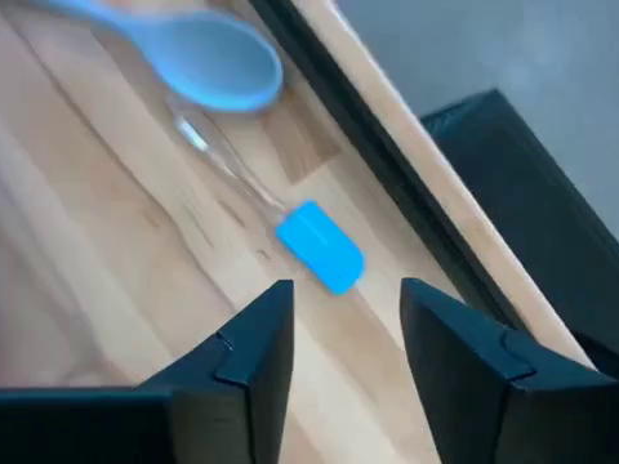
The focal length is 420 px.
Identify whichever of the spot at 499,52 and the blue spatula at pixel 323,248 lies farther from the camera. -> It would be the spot at 499,52.
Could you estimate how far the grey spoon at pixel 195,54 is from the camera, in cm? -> The grey spoon at pixel 195,54 sits about 26.0 centimeters away.
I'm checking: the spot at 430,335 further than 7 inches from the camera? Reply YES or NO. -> NO
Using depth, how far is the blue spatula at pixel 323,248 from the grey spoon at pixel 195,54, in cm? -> Around 14.4 centimeters.
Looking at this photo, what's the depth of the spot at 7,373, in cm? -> The spot at 7,373 sits about 29.8 centimeters away.
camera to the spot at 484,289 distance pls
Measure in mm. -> Approximately 259 millimeters.
